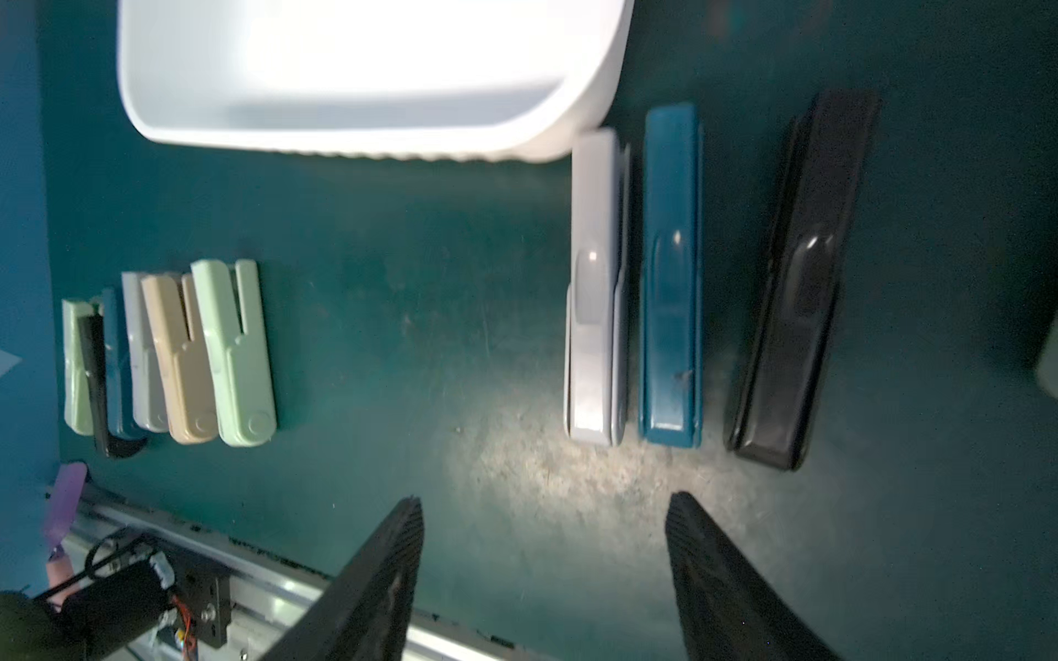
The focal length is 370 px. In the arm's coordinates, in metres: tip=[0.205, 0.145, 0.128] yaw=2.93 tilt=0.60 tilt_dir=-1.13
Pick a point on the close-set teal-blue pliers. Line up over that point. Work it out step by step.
Close-set teal-blue pliers: at (670, 275)
Where the gripper would land: (612, 434)
Error right in the image ≈ 0.027 m
Error up in the image ≈ 0.070 m
Image right, in the arm's axes = (cos(yaw), sin(yaw)) = (cos(2.93), sin(2.93)) = (-0.978, 0.210)
Image up, in the arm's axes = (-sin(yaw), cos(yaw)) = (-0.210, -0.978)
Move = error right × image right + error up × image up = 0.027 × (-0.978, 0.210) + 0.070 × (-0.210, -0.978) = (-0.041, -0.063) m
New position = tip + move = (0.205, 0.145) + (-0.041, -0.063) = (0.164, 0.082) m
Distance to move = √((-0.041)² + (-0.063)²) = 0.075 m
Lined up to begin with (within 0.02 m)? 0.075 ≥ 0.02, so no
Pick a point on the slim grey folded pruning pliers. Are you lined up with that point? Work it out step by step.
Slim grey folded pruning pliers: at (595, 286)
Where the gripper would land: (612, 434)
Error right in the image ≈ -0.007 m
Error up in the image ≈ 0.068 m
Image right, in the arm's axes = (cos(yaw), sin(yaw)) = (cos(2.93), sin(2.93)) = (-0.978, 0.210)
Image up, in the arm's axes = (-sin(yaw), cos(yaw)) = (-0.210, -0.978)
Move = error right × image right + error up × image up = -0.007 × (-0.978, 0.210) + 0.068 × (-0.210, -0.978) = (-0.007, -0.068) m
New position = tip + move = (0.205, 0.145) + (-0.007, -0.068) = (0.198, 0.077) m
Distance to move = √((-0.007)² + (-0.068)²) = 0.068 m
Lined up (within 0.02 m)? 0.068 ≥ 0.02, so no
